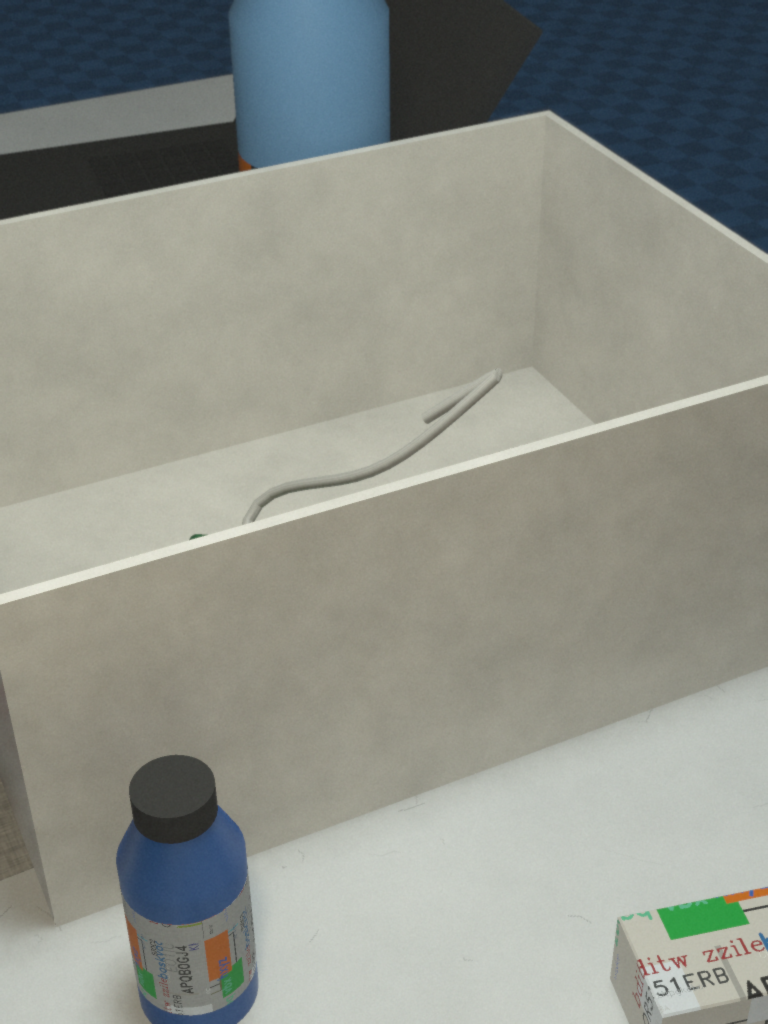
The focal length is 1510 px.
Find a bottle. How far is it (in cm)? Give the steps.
Pixel: (187, 897)
Opposite edges: (122, 897), (249, 884)
Size in the image = √((249 - 122)² + (897 - 884)²) = 128 px
Real size ≈ 4.5 cm
Distance from the camera = focal length × real size / size in the image = 1510 × 4.5 / 128 = 53.1 cm
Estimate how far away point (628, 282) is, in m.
0.834
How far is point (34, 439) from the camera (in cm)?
83.5
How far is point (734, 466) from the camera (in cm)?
64.9
